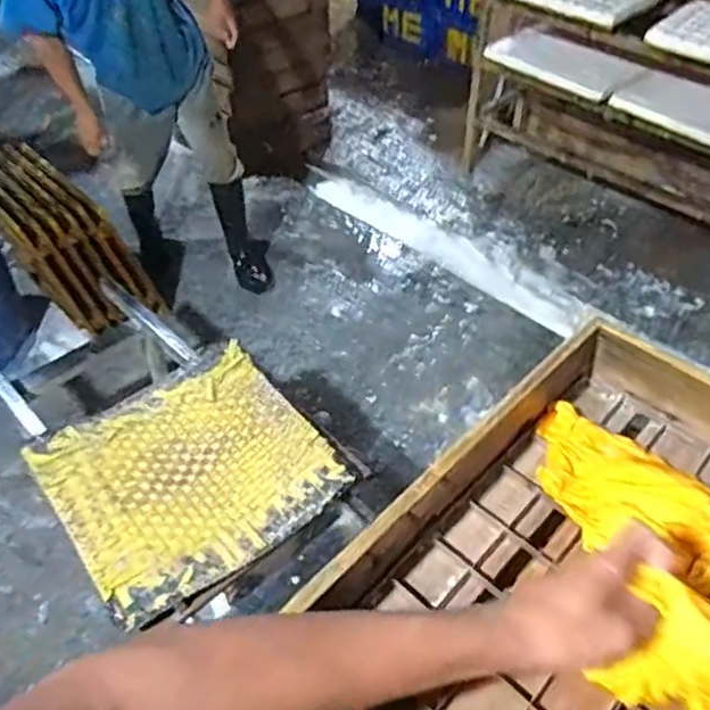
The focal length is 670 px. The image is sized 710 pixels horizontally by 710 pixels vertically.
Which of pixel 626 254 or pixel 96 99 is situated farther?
pixel 626 254

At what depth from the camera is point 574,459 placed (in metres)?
0.69

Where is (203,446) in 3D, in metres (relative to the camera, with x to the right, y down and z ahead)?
(-0.317, 0.191, 1.401)

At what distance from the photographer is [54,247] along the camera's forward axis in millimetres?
1977

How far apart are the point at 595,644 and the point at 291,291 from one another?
2044mm

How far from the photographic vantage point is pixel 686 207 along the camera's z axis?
2453 mm

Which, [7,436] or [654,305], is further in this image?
[654,305]

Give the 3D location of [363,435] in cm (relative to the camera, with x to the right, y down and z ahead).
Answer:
(2.6, 24.1, 202.0)

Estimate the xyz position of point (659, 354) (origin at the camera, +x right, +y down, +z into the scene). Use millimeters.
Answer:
(326, -1, 718)

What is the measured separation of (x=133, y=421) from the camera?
4.736 ft

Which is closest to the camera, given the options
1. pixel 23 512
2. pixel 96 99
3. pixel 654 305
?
pixel 23 512

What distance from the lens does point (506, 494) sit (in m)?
0.68

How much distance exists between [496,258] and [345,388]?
0.78 metres

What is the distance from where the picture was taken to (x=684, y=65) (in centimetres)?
204.8

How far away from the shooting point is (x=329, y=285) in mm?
2414

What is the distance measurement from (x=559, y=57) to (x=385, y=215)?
0.86 m

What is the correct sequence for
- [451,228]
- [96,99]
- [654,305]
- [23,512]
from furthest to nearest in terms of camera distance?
[451,228] → [654,305] → [96,99] → [23,512]

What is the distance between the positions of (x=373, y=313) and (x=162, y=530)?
1284 millimetres

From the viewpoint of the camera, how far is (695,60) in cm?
192.5

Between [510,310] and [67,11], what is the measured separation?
165.7cm

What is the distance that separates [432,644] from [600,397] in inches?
17.16

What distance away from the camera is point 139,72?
1.93 m
